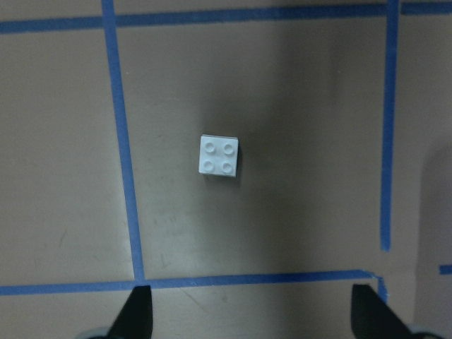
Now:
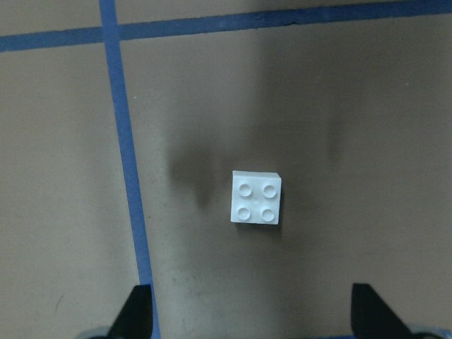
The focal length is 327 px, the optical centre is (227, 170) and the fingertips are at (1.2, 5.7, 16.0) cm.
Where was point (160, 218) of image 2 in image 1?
[145, 170]
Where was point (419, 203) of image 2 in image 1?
[348, 167]
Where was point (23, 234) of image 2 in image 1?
[36, 179]
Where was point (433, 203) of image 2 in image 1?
[359, 167]
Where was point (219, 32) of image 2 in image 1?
[194, 24]
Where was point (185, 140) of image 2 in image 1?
[166, 108]
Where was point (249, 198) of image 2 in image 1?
[213, 154]
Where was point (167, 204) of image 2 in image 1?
[151, 159]
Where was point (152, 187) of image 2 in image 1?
[139, 145]
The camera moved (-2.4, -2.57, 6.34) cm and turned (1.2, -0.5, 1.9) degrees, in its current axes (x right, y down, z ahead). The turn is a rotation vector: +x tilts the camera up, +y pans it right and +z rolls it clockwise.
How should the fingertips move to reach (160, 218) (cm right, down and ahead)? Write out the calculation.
Same point in image 1: (145, 170)
Lens distortion: small
With the camera's turn undone = (145, 170) rotated by (-1.2, 0.5, -1.9) degrees = (148, 180)
Disparity in y = 180 − 218 = -38 px
Pixels from centre = 180 − 170 = 10 px
Depth = (focal length × move down − pixels from centre × move ahead) ÷ disparity = (327 × (-2.57) − 10 × 6.34) ÷ (-38) = (-840.39 − 63.4) ÷ (-38) = -903.79 ÷ (-38) = 23.8 cm
Right of the camera = (x − centre x) × depth ÷ focal length = (160 − 227) × 23.8 ÷ 327 = -4.9 cm
Down from the camera = (y − centre y) × depth ÷ focal length = (218 − 170) × 23.8 ÷ 327 = 3.5 cm
From the fingertips = (right, down, depth) − fingertips = (-4.9, 3.5, 23.8) − (1.2, 5.7, 16.0) = (-6.1, -2.2, 7.8) cm
Between the fingers? no
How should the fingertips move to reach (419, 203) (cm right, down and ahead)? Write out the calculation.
Same point in image 1: (348, 167)
Lens distortion: small
With the camera's turn undone = (348, 167) rotated by (-1.2, 0.5, -1.9) degrees = (351, 170)
Disparity in x = 351 − 419 = -68 px
Pixels from centre = 351 − 227 = 124 px
Depth = (focal length × move right − pixels from centre × move ahead) ÷ disparity = (327 × (-2.4) − 124 × 6.34) ÷ (-68) = (-784.8 − 786.16) ÷ (-68) = -1570.96 ÷ (-68) = 23.1 cm
Right of the camera = (x − centre x) × depth ÷ focal length = (419 − 227) × 23.1 ÷ 327 = 13.6 cm
Down from the camera = (y − centre y) × depth ÷ focal length = (203 − 170) × 23.1 ÷ 327 = 2.3 cm
From the fingertips = (right, down, depth) − fingertips = (13.6, 2.3, 23.1) − (1.2, 5.7, 16.0) = (12.4, -3.4, 7.1) cm
Between the fingers? no
